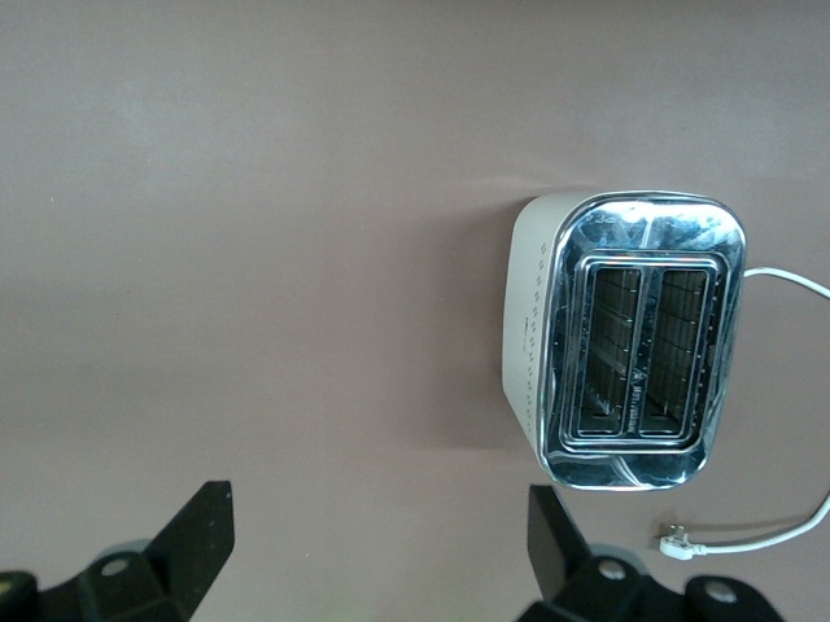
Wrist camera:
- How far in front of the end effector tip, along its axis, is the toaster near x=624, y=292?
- 0.236 meters
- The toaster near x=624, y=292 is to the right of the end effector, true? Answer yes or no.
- Yes
